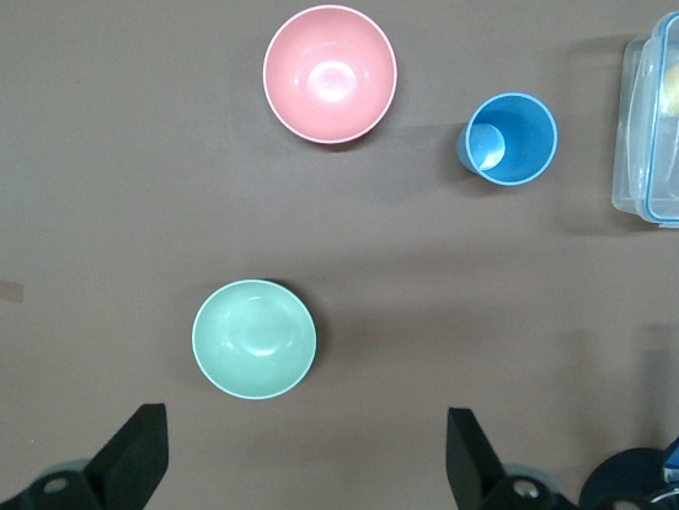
Please tell me the depth of pixel (636,106) as seen from the camera. (in millimeters) No need to be exact. Tell me briefly.
=> From the lens, pixel (636,106) is about 467 millimeters away.
Please report the distance between the lens and pixel (288,216). (in millimeters) No need to be exact. Use a full sentence.
=> Relative to the camera, pixel (288,216) sits at a depth of 550 millimeters.
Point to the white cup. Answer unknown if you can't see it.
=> unknown
i need the depth for the pink bowl
(in millimeters) No need to be exact. Tell me briefly. Answer unknown if you can't see it.
=> The pink bowl sits 512 millimeters from the camera.
Is the blue cup more than 200 millimeters from where the picture was taken? Answer unknown if you can't see it.
=> Yep.
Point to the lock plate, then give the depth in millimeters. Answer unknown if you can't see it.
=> unknown
